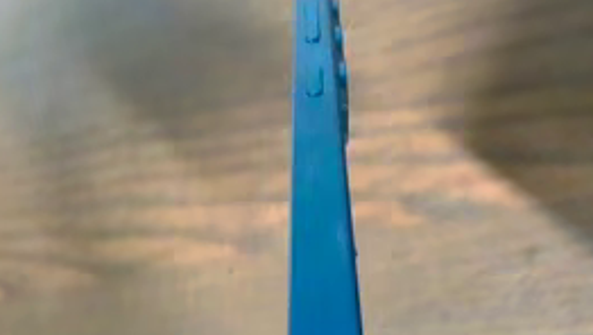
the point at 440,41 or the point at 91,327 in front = the point at 440,41
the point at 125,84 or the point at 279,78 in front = the point at 279,78
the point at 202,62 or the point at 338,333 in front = the point at 338,333
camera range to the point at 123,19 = 411 mm
